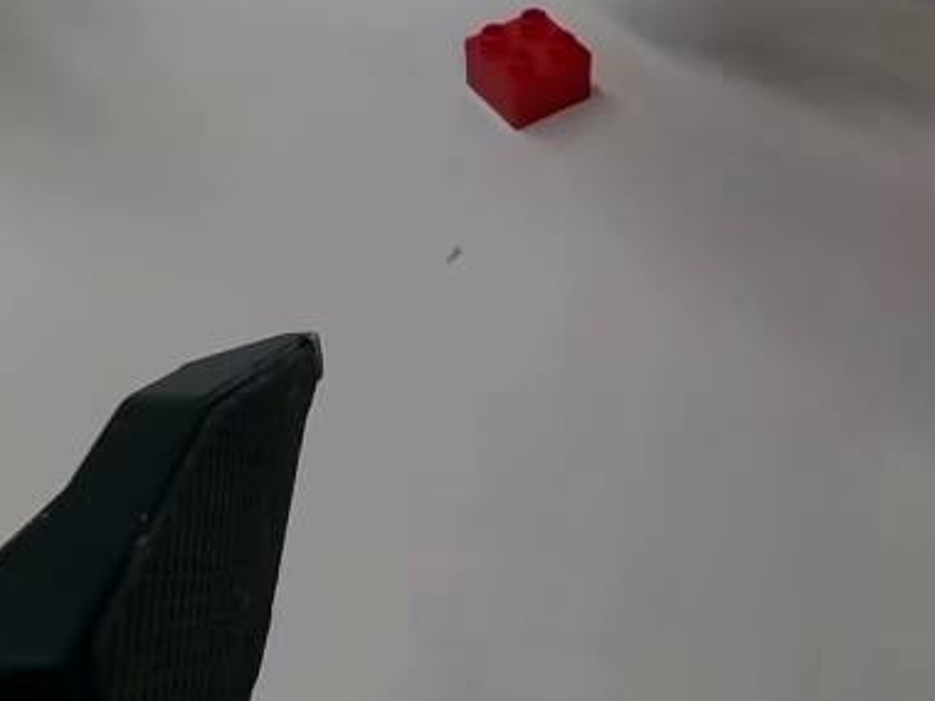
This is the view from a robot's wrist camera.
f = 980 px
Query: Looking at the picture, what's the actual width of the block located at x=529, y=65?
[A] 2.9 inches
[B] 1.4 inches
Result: [B]
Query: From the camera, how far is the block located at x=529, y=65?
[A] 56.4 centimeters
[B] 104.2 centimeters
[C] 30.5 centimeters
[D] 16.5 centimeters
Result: [C]
